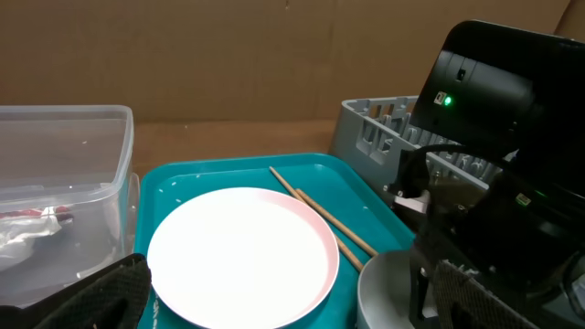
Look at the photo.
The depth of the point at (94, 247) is 236 mm.
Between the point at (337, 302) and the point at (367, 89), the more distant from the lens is the point at (367, 89).
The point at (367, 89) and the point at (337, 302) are 519 mm apart.
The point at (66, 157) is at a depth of 353 mm.
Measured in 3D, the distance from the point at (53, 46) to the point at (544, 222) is 630 mm.
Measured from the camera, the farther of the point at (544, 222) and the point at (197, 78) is the point at (197, 78).
